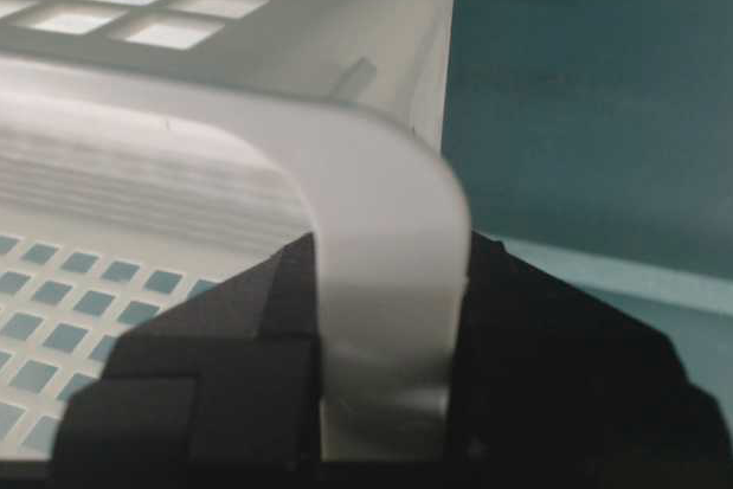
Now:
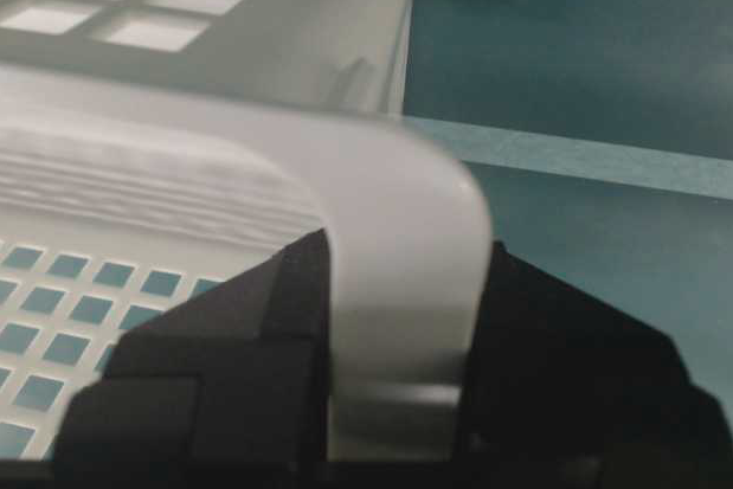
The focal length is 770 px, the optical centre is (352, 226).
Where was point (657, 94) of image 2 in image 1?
[643, 216]
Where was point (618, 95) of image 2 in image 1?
[609, 215]
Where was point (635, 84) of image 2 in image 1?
[623, 208]
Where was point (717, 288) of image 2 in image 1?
[702, 381]
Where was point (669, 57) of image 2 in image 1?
[652, 188]
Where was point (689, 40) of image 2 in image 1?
[669, 175]
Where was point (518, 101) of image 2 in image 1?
[522, 215]
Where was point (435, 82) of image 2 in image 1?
hidden
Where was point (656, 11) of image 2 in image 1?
[639, 150]
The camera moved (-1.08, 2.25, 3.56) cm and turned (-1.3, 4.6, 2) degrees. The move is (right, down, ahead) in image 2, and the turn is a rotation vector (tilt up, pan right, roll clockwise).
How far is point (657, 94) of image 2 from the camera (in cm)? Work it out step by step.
In image 1: (643, 216)
Lens distortion: small
With the camera's turn undone = (643, 216) rotated by (1.3, -4.6, -2) degrees = (574, 190)
Disparity in y = 190 − 94 = 96 px
Pixels from centre = 190 − 226 = -36 px
Depth = (focal length × move down − pixels from centre × move ahead) / disparity = (770 × 2.25 − (-36) × 3.56) / 96 = (1732.5 − (-128.16)) / 96 = 1860.66 / 96 = 19.4 cm
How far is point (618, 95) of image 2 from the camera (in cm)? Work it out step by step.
In image 1: (609, 215)
Lens distortion: small
With the camera's turn undone = (609, 215) rotated by (1.3, -4.6, -2) degrees = (541, 190)
Disparity in y = 190 − 95 = 95 px
Pixels from centre = 190 − 226 = -36 px
Depth = (focal length × move down − pixels from centre × move ahead) / disparity = (770 × 2.25 − (-36) × 3.56) / 95 = (1732.5 − (-128.16)) / 95 = 1860.66 / 95 = 19.6 cm
